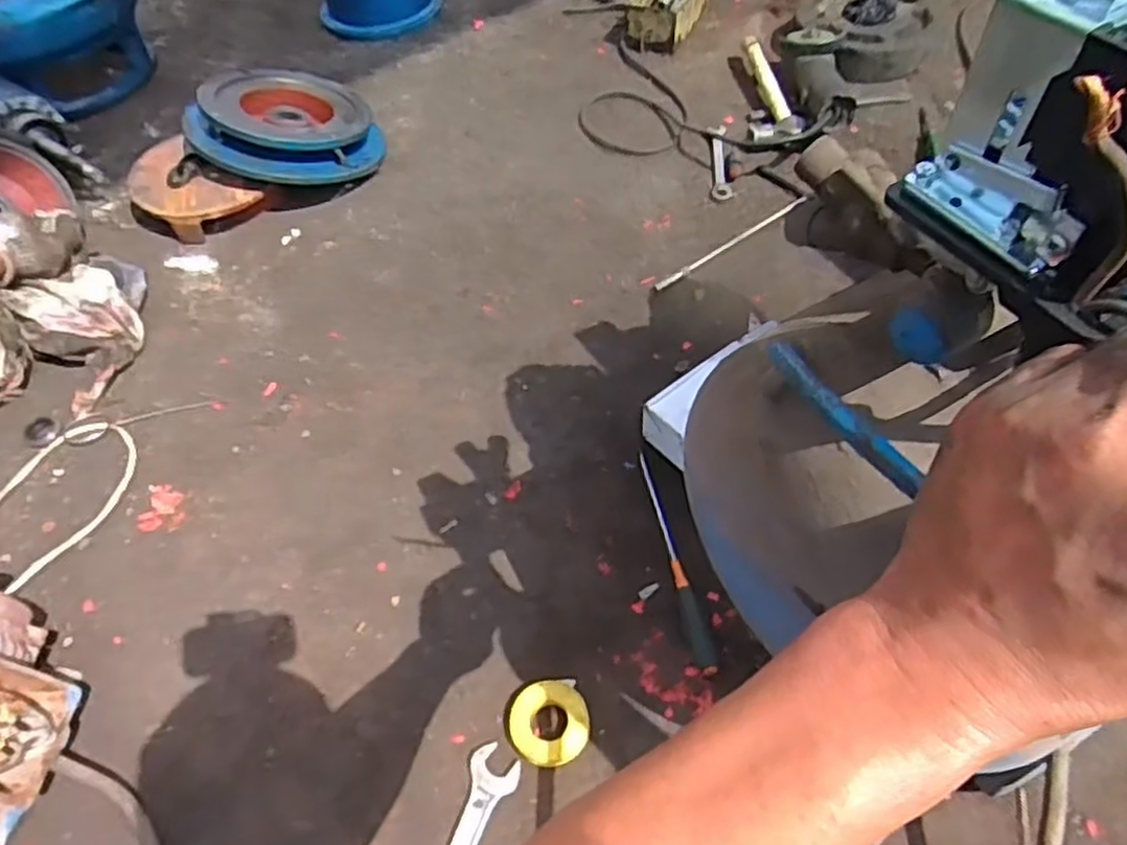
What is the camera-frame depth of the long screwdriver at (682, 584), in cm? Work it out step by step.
Opposite edges: (642, 452), (709, 672)
Actual span parallel to the image plane ~ 24.4 cm
Span in the image = sqrt((709 - 642)**2 + (672 - 452)**2) = 230 px
Focal length ~ 740 px
Distance from the camera = focal length * actual span / span in the image = 740 * 24.4 / 230 = 78.5 cm
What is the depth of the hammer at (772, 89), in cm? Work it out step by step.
Opposite edges: (755, 36), (764, 140)
Actual span parallel to the image plane ~ 19.3 cm
Span in the image = sqrt((764 - 755)**2 + (140 - 36)**2) = 104 px
Distance from the camera = focal length * actual span / span in the image = 740 * 19.3 / 104 = 137.3 cm
